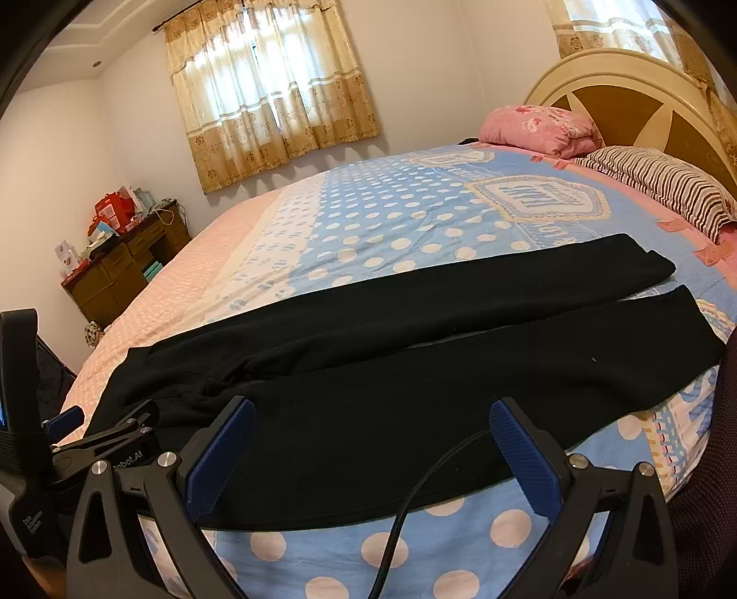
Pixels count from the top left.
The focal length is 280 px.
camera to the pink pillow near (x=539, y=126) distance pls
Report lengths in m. 0.78
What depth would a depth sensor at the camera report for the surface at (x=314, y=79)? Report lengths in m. 1.49
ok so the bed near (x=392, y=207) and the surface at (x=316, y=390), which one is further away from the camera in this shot bed near (x=392, y=207)
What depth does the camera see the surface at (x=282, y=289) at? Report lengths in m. 0.40
